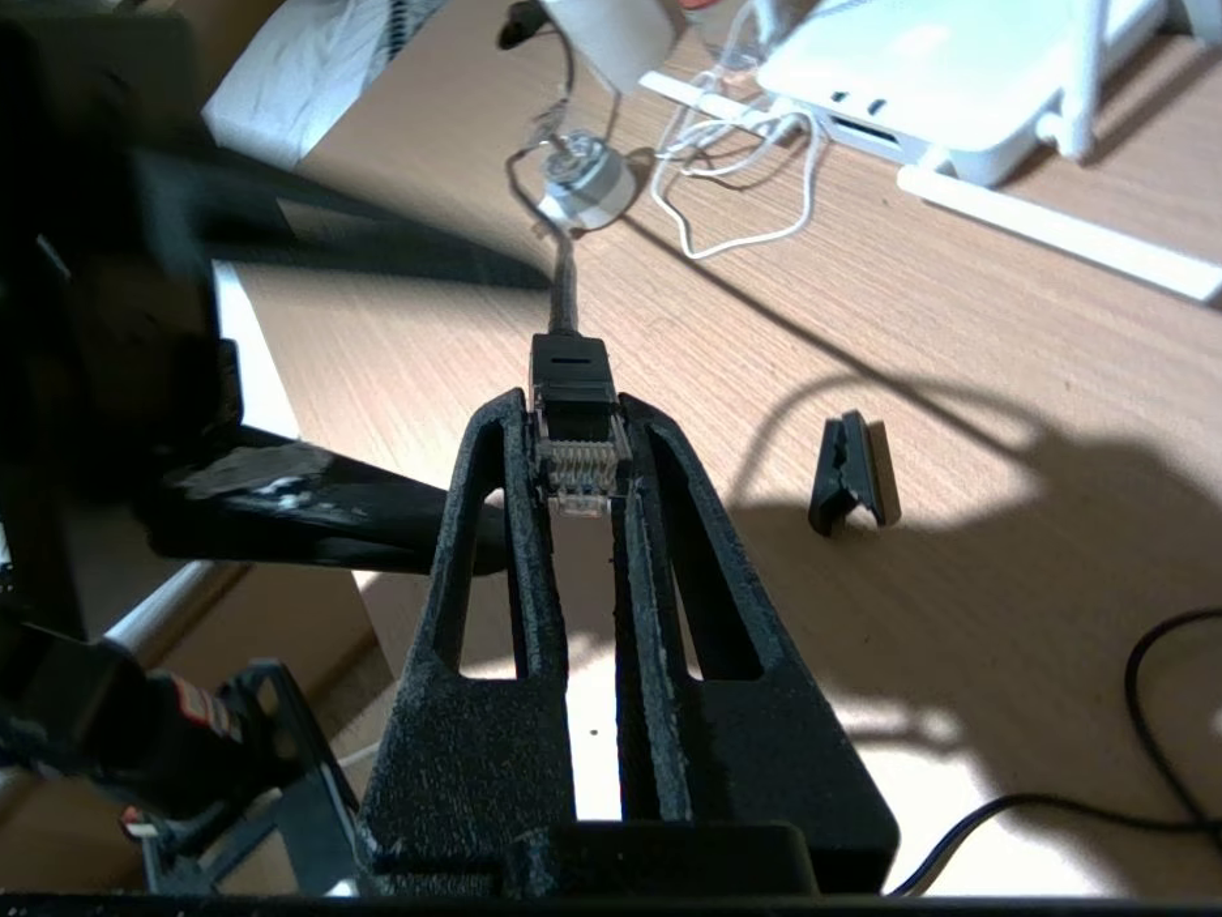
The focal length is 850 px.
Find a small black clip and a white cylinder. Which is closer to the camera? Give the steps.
Small black clip: at (853, 470), depth ≈ 40.4 cm
White cylinder: at (609, 17), depth ≈ 66.6 cm
Depths: 40.4 < 66.6
Closer: small black clip
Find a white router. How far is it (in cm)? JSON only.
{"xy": [948, 67], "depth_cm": 45.6}
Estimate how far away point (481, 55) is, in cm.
90.2
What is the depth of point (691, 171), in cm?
60.0
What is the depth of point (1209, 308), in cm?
34.9
